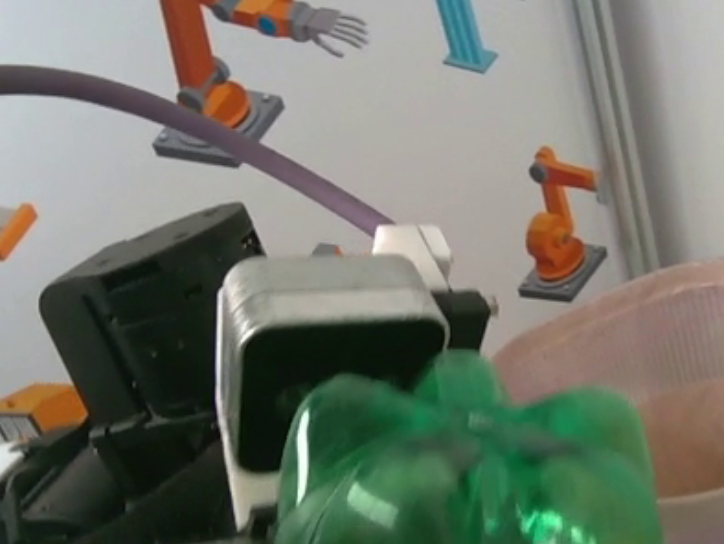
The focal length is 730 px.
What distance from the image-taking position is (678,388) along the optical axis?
1.882ft

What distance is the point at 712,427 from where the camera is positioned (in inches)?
22.61

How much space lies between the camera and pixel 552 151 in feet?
2.658

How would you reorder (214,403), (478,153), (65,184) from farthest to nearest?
(478,153), (65,184), (214,403)

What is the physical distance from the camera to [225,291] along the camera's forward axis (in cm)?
14.7

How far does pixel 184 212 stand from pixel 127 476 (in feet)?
1.597

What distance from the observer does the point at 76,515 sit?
242 mm

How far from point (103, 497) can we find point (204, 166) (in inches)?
19.02

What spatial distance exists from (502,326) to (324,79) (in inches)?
13.29

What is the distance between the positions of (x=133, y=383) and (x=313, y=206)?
511 mm

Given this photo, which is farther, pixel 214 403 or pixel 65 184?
pixel 65 184

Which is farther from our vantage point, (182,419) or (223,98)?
(223,98)

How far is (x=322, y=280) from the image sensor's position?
0.144 metres

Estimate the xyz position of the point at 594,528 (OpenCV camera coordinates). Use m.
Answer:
(0.028, 0.031, 0.083)

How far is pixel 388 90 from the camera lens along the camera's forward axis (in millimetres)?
739

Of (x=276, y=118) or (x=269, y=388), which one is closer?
(x=269, y=388)

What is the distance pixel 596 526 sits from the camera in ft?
0.274

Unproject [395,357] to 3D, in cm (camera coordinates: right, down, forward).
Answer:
(0.7, 1.7, 14.5)

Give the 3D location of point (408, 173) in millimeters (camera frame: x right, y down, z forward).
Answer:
(50, -101, 762)

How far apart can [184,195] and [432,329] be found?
1.923 feet

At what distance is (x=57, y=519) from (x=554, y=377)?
0.395 metres

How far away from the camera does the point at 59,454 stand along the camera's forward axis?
0.914 feet

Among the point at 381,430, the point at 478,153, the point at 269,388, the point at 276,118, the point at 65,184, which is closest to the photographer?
the point at 381,430
